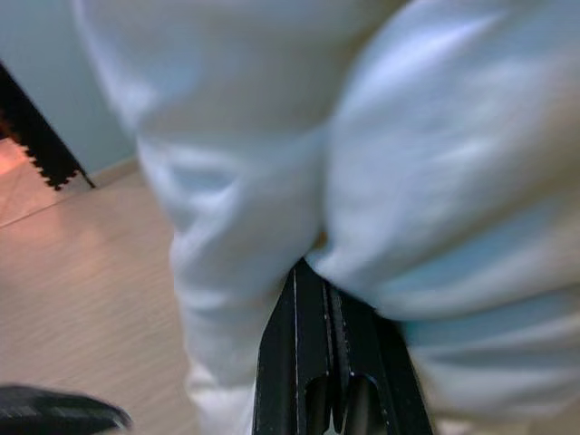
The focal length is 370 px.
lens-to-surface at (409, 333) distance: 74 mm
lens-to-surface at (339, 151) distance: 66 mm
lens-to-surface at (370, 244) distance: 69 mm
